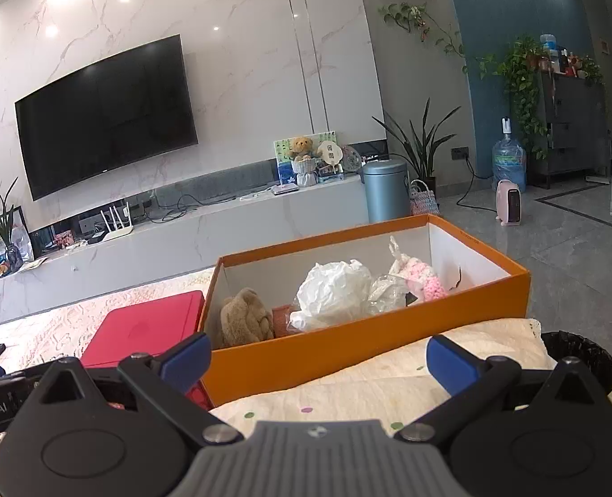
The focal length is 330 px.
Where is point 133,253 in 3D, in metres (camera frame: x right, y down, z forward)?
(-0.962, 0.022, 1.703)

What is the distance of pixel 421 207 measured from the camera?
1791mm

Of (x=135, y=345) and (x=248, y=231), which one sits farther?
(x=248, y=231)

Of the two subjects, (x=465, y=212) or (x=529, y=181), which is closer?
(x=465, y=212)

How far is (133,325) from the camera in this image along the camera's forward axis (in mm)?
275

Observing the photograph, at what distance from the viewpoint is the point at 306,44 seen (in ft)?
5.66

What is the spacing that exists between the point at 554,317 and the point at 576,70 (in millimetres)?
2429

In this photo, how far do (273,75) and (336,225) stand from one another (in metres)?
0.95

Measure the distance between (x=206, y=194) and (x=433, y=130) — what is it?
1.40 meters

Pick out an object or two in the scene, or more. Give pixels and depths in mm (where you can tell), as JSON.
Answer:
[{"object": "brown plush toy", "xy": [245, 318], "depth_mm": 275}, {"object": "black bin", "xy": [581, 353]}, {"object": "cream cushion", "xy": [415, 358], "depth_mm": 205}, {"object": "crumpled white bag", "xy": [334, 291], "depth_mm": 234}, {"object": "orange cardboard box", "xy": [370, 349], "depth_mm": 237}]

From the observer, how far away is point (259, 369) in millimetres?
231

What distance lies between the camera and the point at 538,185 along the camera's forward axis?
2075mm

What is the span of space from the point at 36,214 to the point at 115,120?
2.879 ft

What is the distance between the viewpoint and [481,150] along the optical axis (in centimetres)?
213.1

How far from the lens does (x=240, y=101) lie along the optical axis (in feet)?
5.83

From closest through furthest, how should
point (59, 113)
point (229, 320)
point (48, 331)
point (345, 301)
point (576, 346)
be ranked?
point (345, 301) < point (229, 320) < point (576, 346) < point (48, 331) < point (59, 113)

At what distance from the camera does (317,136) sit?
1.91 meters

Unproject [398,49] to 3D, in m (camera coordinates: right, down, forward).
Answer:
(0.574, -1.280, 1.821)
